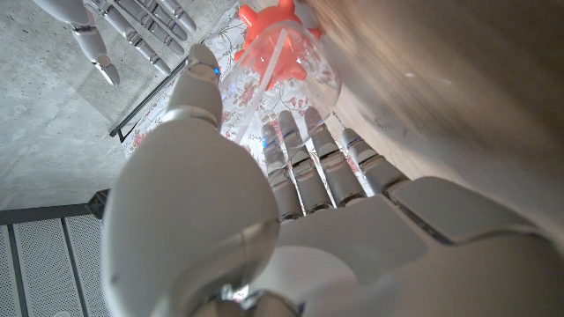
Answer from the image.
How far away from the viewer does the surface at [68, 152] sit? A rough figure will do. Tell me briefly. The camera is 99cm from the surface at [68, 152].
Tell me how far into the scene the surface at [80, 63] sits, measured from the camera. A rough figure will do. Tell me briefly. Depth: 72cm.
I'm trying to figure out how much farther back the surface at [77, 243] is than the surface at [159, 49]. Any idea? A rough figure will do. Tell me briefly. by 39cm
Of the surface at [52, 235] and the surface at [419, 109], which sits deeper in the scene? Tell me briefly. The surface at [52, 235] sits farther back.
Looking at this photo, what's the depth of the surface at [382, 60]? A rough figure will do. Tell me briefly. Estimated at 10cm.
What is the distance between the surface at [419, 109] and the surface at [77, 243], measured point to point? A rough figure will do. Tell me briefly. About 177cm.
